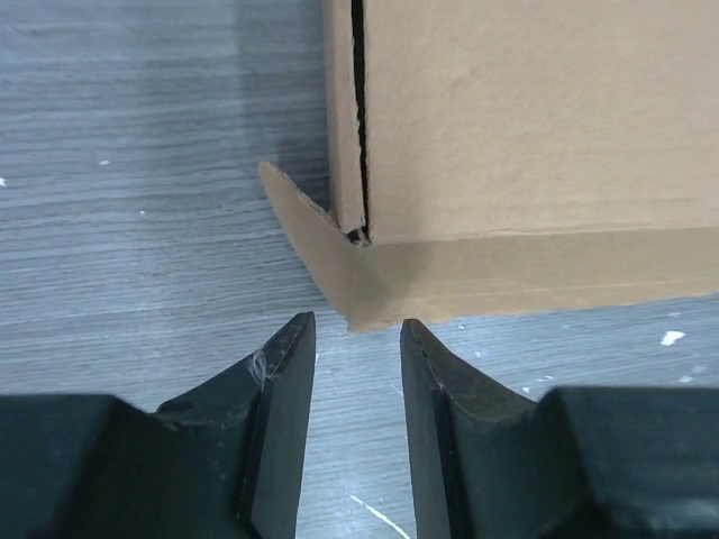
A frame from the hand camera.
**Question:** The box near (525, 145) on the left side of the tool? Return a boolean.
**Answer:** false

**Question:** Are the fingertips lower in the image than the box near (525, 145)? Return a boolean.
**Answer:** True.

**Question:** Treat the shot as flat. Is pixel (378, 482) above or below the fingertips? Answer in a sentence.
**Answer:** Pixel (378, 482) appears below the fingertips in the shot.

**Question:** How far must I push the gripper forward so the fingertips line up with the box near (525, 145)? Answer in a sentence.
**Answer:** The forward offset of the box near (525, 145) from the gripper's fingertips along the gripper's axis is 2.4cm.

